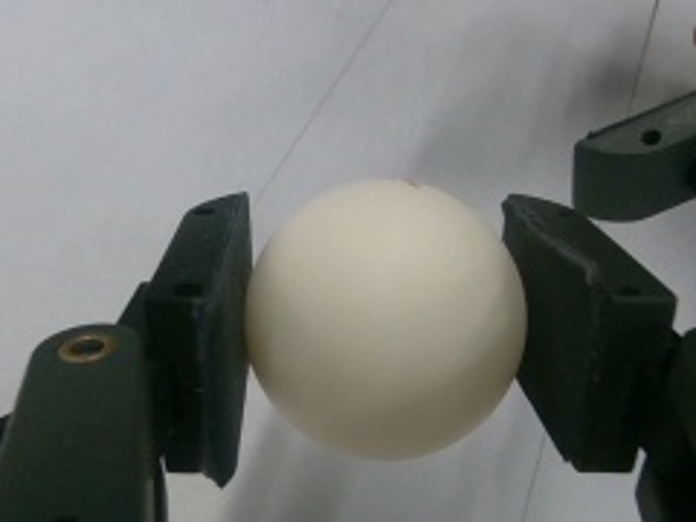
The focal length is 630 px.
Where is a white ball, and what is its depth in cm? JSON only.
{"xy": [384, 320], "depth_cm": 6.8}
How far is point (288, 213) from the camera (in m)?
0.175
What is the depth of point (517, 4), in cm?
24.5
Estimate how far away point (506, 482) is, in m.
0.145
